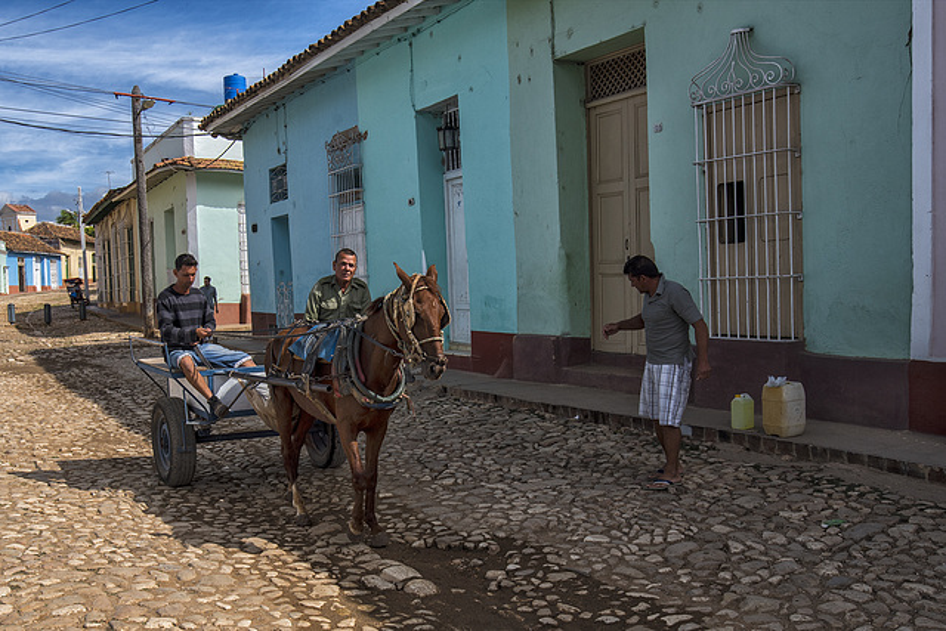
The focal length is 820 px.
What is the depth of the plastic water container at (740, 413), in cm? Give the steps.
Endpoints: (742, 393), (742, 430)
Actual size ~ 28.2 cm
Size in the image = 430 - 393 = 37 px
Distance = focal length * actual size / size in the image = 820 * 28.2 / 37 = 625.0 cm
